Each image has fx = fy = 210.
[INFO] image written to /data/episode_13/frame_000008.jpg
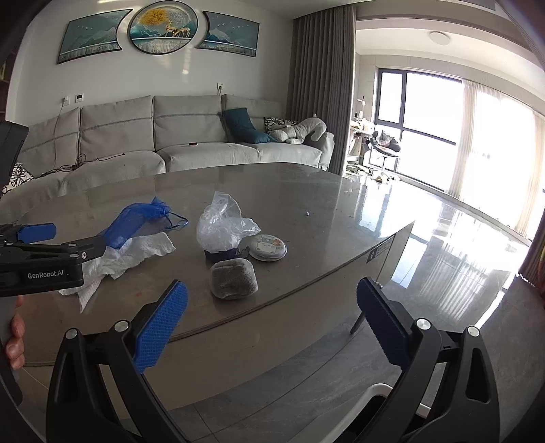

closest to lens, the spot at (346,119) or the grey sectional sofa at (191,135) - the grey sectional sofa at (191,135)
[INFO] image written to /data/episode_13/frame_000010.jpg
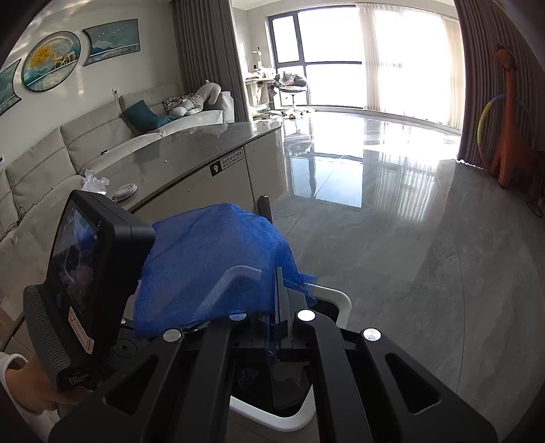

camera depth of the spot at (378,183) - 3.5 ft
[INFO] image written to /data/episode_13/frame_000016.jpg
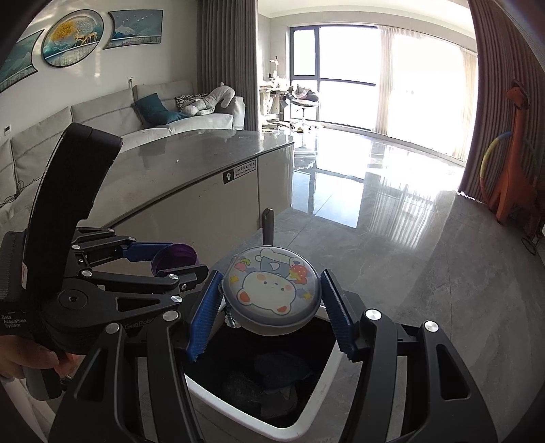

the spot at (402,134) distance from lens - 9.3 ft
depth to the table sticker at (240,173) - 1.6 ft
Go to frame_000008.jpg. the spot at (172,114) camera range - 5.2 ft
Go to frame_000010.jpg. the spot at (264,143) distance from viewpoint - 1.9 ft
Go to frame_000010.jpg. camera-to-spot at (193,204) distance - 1.4 ft
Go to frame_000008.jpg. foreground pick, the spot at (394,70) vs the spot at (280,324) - the spot at (280,324)
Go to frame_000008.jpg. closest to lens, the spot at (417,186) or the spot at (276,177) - the spot at (276,177)
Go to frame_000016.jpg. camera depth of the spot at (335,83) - 10.0 ft
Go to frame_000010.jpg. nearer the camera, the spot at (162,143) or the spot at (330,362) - the spot at (330,362)
